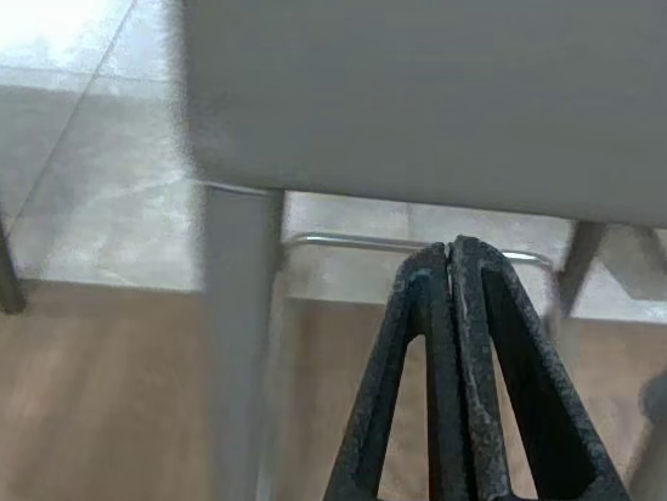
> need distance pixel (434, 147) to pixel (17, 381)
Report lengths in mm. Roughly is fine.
760 millimeters
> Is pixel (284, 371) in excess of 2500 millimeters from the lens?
nope
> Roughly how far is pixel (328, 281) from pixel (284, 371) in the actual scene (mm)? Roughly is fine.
186 millimeters
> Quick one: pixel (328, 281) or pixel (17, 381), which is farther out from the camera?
pixel (328, 281)
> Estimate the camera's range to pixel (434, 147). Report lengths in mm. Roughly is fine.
390 millimeters
